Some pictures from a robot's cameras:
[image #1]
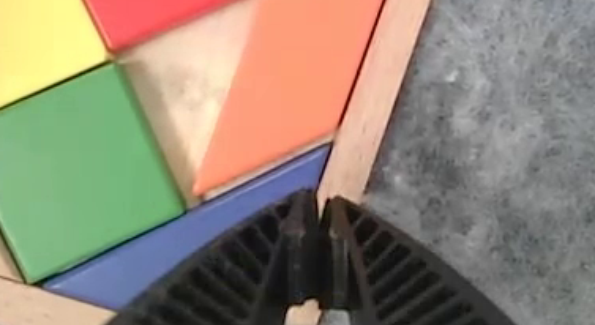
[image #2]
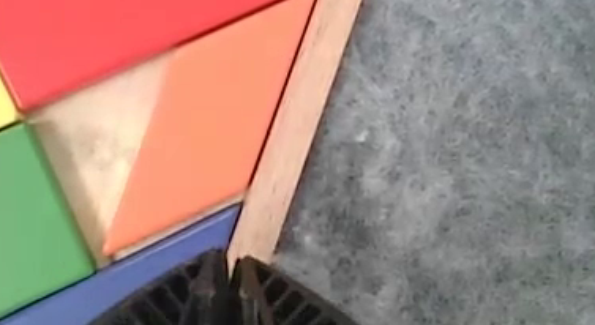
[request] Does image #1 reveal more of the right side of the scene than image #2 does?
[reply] no
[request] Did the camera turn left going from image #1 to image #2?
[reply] no
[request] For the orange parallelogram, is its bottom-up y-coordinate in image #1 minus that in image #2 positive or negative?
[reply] positive
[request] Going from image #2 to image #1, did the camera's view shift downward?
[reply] yes
